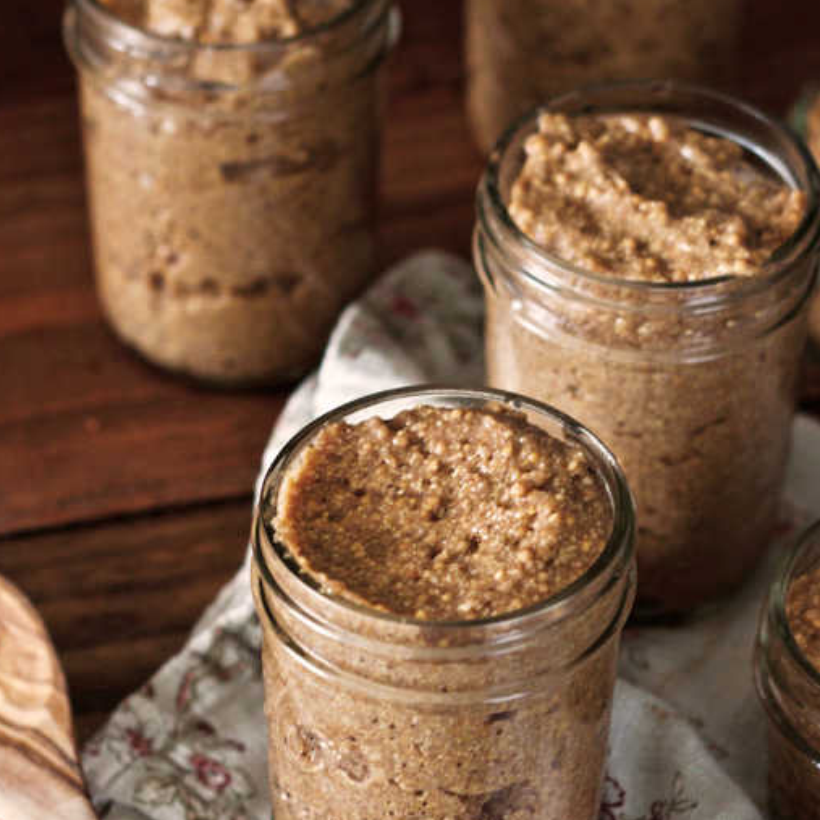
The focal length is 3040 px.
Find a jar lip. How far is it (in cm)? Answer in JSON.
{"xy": [453, 398], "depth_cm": 59.6}
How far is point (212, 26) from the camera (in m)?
0.692
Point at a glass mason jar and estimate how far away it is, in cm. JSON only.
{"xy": [437, 735], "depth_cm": 55.9}
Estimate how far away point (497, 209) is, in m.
0.639
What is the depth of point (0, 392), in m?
0.743
